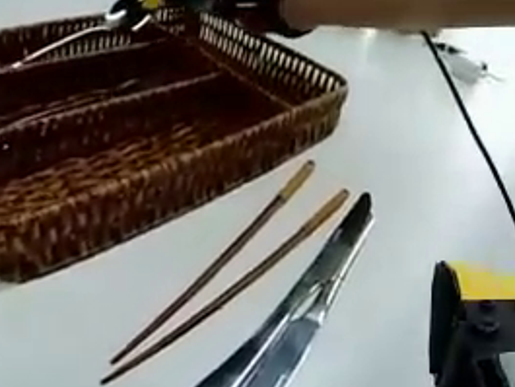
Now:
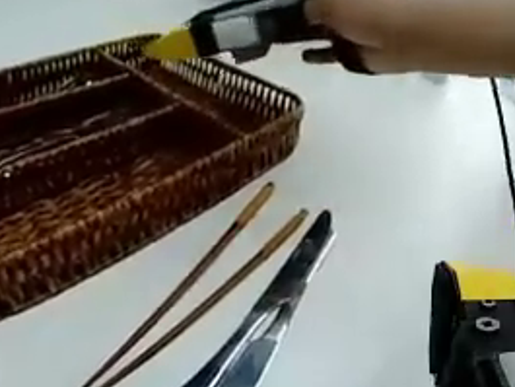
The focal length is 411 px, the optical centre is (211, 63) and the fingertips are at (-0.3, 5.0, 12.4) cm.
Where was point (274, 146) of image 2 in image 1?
[317, 124]
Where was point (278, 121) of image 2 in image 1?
[322, 99]
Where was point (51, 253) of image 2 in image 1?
[88, 212]
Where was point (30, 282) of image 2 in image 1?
[61, 243]
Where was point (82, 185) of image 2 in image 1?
[119, 147]
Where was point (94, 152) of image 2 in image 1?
[134, 112]
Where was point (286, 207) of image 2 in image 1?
[327, 185]
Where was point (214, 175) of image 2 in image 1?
[259, 146]
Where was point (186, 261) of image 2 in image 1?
[227, 232]
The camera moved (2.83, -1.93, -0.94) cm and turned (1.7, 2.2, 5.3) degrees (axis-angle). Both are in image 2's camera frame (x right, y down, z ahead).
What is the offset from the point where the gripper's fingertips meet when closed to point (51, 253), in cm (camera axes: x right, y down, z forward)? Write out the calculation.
In image 1: (88, 212)
Lens distortion: too large to triangulate
Estimated depth ≈ 21.1 cm
Right of the camera ≈ -9.4 cm
Down from the camera ≈ 11.2 cm
From the fingertips = (right, down, depth) - fingertips = (-9.4, 11.2, 21.1) - (-0.3, 5.0, 12.4) = (-9.1, 6.2, 8.7) cm
Between the fingers? no
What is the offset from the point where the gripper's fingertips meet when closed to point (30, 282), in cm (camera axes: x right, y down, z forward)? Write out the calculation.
In image 1: (61, 243)
Lens distortion: too large to triangulate
Estimated depth ≈ 20.4 cm
Right of the camera ≈ -10.9 cm
Down from the camera ≈ 13.2 cm
From the fingertips = (right, down, depth) - fingertips = (-10.9, 13.2, 20.4) - (-0.3, 5.0, 12.4) = (-10.6, 8.2, 8.0) cm
Between the fingers? no
